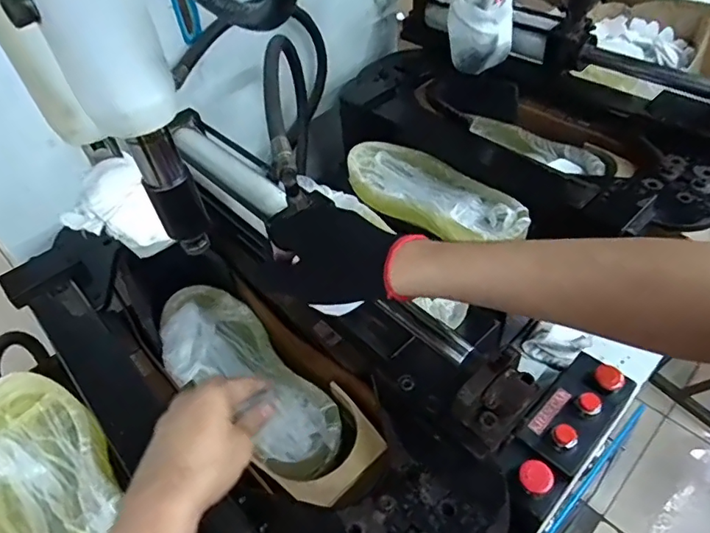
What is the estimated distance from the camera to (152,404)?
497 millimetres

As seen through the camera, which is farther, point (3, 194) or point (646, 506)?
point (646, 506)

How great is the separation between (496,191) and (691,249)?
0.422 metres

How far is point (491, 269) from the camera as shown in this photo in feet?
1.034

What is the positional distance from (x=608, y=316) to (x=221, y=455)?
266 mm

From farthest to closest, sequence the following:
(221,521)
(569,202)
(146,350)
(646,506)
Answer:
(646,506) > (569,202) > (146,350) > (221,521)

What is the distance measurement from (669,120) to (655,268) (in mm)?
539

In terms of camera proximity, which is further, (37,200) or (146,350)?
(37,200)

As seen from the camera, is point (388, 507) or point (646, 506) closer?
point (388, 507)

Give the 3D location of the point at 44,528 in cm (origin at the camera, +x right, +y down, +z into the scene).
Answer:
(-28.1, 23.6, 45.1)

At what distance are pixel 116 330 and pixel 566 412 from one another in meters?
0.563

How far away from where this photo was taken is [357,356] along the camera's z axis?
522 mm

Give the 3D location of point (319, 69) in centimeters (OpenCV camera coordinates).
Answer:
(-6.2, -34.7, 88.1)

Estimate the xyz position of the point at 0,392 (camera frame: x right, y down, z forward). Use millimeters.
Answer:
(-379, 135, 533)

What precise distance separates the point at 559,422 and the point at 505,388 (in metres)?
0.302

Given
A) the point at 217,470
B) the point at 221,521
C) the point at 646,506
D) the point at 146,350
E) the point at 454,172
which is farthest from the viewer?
the point at 646,506

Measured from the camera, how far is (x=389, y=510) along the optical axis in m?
0.398

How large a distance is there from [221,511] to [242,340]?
0.780ft

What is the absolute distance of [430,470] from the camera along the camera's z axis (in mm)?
419

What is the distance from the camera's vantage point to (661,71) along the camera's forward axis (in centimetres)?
68.7

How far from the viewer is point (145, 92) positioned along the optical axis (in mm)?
300

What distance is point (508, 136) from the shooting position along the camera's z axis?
868 mm

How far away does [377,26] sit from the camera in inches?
38.84
